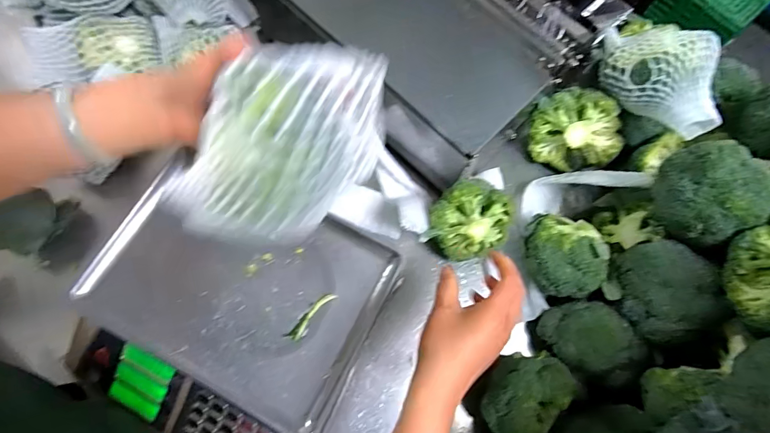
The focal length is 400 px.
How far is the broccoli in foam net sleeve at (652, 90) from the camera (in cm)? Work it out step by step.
Edges: (597, 71), (716, 71)
True span ≈ 15.9 cm
Span in pixels = 716 - 597 = 119 px
Distance = focal length × true span / span in pixels = 400 × 15.9 / 119 = 53.4 cm
